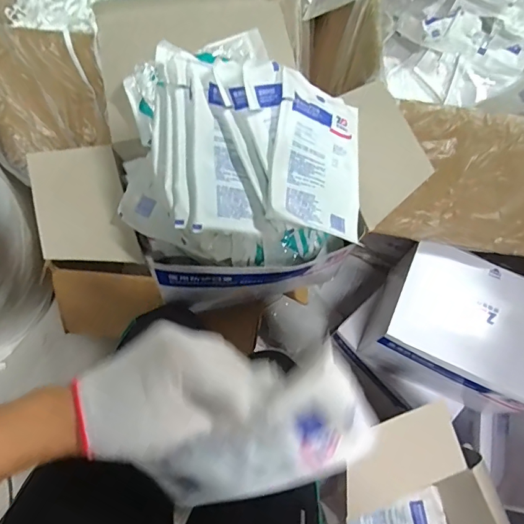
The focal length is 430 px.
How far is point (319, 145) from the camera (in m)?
0.480
